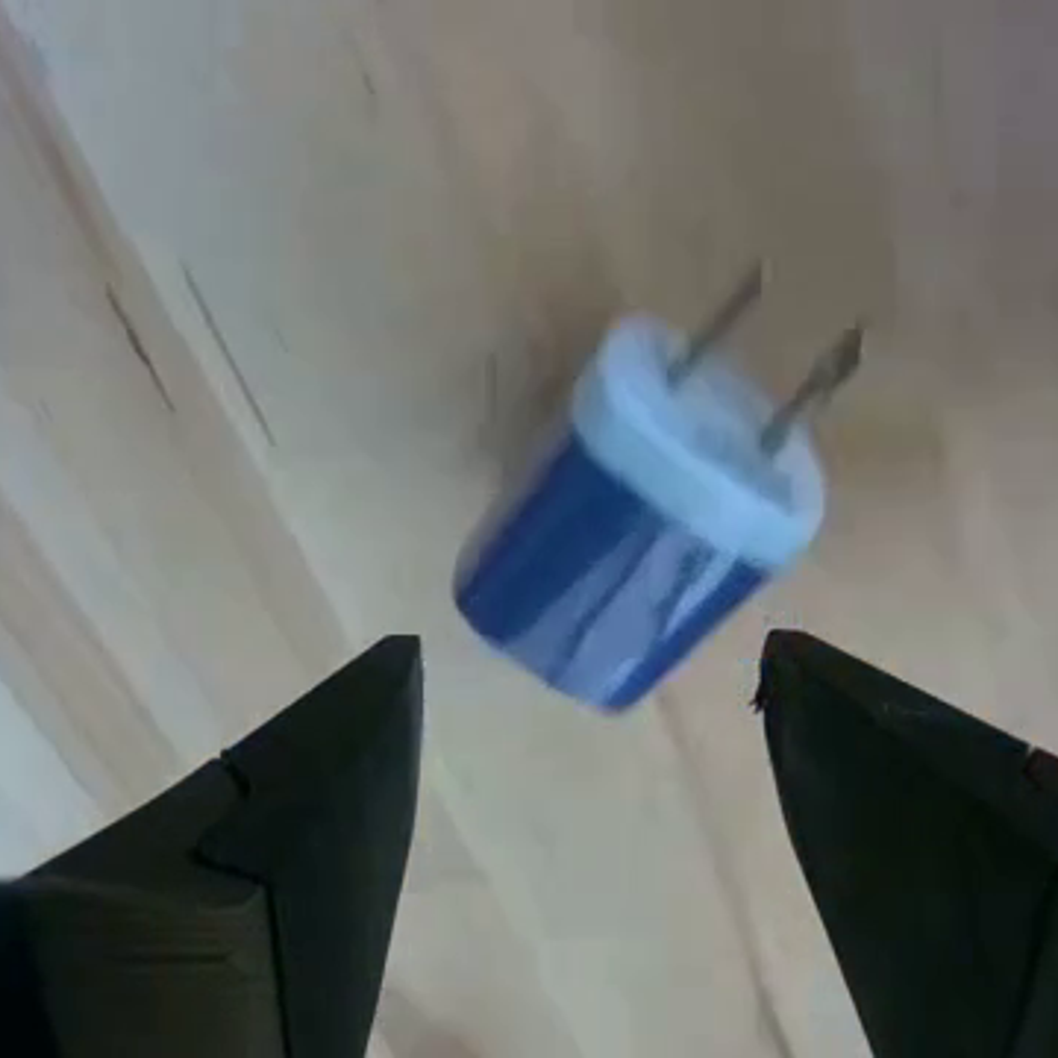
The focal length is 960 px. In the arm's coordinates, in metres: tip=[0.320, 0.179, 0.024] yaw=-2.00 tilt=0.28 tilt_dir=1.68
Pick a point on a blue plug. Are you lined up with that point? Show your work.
Blue plug: at (642, 521)
Going straight down, the gripper lands at: (619, 685)
Offset right in the picture ≈ 0.002 m
Offset up in the picture ≈ 0.022 m
Picture right, in the arm's axes = (cos(yaw), sin(yaw)) = (cos(-2.00), sin(-2.00)) = (-0.416, -0.909)
Picture up, in the arm's axes = (-sin(yaw), cos(yaw)) = (0.909, -0.416)
Move = offset right × picture right + offset up × picture up = 0.002 × (-0.416, -0.909) + 0.022 × (0.909, -0.416) = (0.019, -0.011) m
New position = tip + move = (0.320, 0.179) + (0.019, -0.011) = (0.339, 0.168) m
Length of the move = √(0.019² + (-0.011)²) = 0.022 m
Lined up (within 0.02 m)? 0.022 ≥ 0.02, so no
